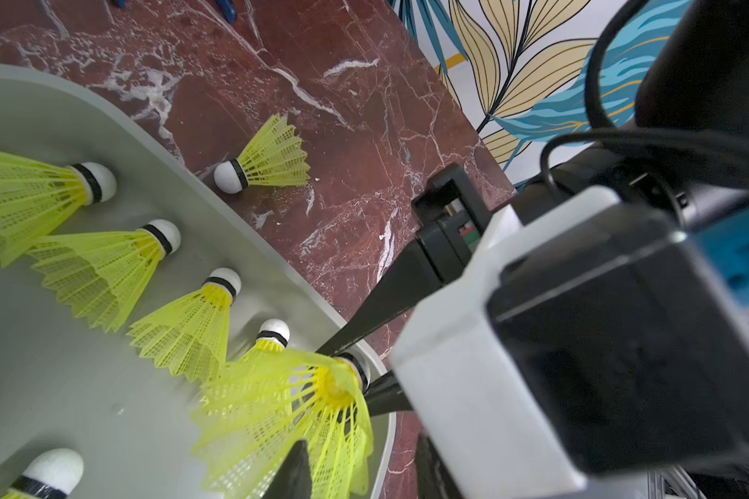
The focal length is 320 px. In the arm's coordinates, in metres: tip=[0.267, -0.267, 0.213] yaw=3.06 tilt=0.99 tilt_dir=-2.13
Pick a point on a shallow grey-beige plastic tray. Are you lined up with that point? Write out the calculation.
Shallow grey-beige plastic tray: pixel (70, 391)
Where the gripper would land if it went straight down: (363, 450)
Offset right in the image ≈ -0.094 m
Offset up in the image ≈ 0.019 m
Image right, in the arm's axes = (cos(yaw), sin(yaw)) = (cos(3.06), sin(3.06)) = (-0.997, 0.082)
Image up, in the arm's axes = (-sin(yaw), cos(yaw)) = (-0.082, -0.997)
Move = offset right × image right + offset up × image up = -0.094 × (-0.997, 0.082) + 0.019 × (-0.082, -0.997) = (0.092, -0.027) m
New position = tip + move = (0.267, -0.267) + (0.092, -0.027) = (0.359, -0.294) m
Distance to move = √(0.092² + (-0.027)²) = 0.096 m
Lined up (within 0.02 m)? 0.096 ≥ 0.02, so no
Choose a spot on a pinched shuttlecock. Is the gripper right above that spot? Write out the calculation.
Pinched shuttlecock: pixel (10, 196)
Where the gripper would land if it went straight down: (363, 450)
Offset right in the image ≈ -0.135 m
Offset up in the image ≈ 0.111 m
Image right, in the arm's axes = (cos(yaw), sin(yaw)) = (cos(3.06), sin(3.06)) = (-0.997, 0.082)
Image up, in the arm's axes = (-sin(yaw), cos(yaw)) = (-0.082, -0.997)
Move = offset right × image right + offset up × image up = -0.135 × (-0.997, 0.082) + 0.111 × (-0.082, -0.997) = (0.125, -0.122) m
New position = tip + move = (0.267, -0.267) + (0.125, -0.122) = (0.392, -0.389) m
Distance to move = √(0.125² + (-0.122)²) = 0.175 m
Lined up (within 0.02 m)? 0.175 ≥ 0.02, so no
